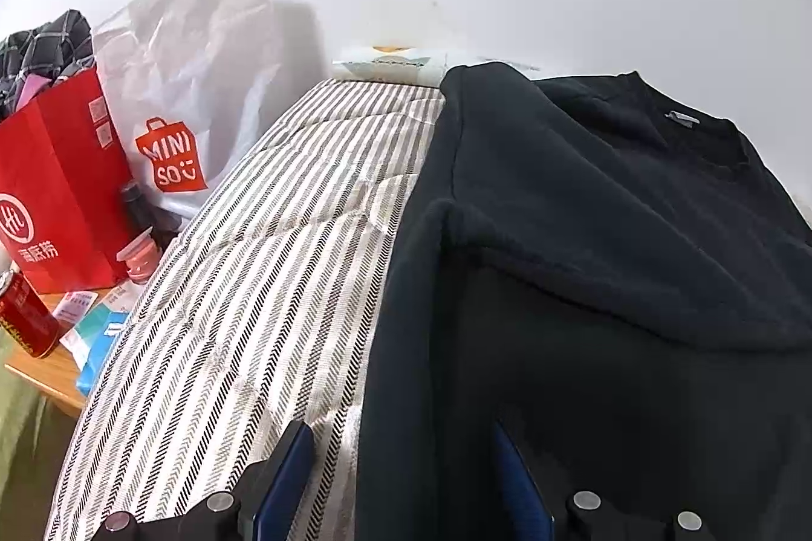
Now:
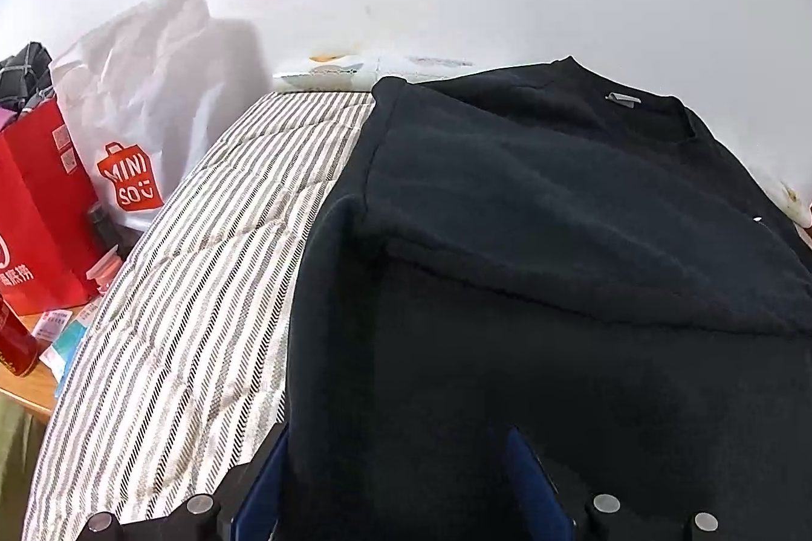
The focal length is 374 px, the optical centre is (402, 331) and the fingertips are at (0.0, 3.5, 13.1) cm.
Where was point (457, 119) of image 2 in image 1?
[537, 124]
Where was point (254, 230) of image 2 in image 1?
[332, 219]
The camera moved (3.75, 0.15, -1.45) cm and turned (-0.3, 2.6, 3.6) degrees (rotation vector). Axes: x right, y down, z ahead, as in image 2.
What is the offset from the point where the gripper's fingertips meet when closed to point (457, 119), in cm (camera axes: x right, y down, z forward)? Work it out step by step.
Same point in image 1: (537, 124)
Lens distortion: too large to triangulate
Depth ≈ 25.8 cm
Right of the camera ≈ 4.4 cm
Down from the camera ≈ -16.7 cm
Offset = (right, down, depth) − fingertips = (4.4, -16.7, 25.8) − (0.0, 3.5, 13.1) = (4.4, -20.2, 12.7) cm
Between the fingers? no
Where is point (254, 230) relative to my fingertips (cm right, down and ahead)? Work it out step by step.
Same point in image 1: (332, 219)
Lens distortion: too large to triangulate
Depth ≈ 20.5 cm
Right of the camera ≈ -8.8 cm
Down from the camera ≈ -6.1 cm
Offset = (right, down, depth) − fingertips = (-8.8, -6.1, 20.5) − (0.0, 3.5, 13.1) = (-8.8, -9.6, 7.4) cm
Between the fingers? no
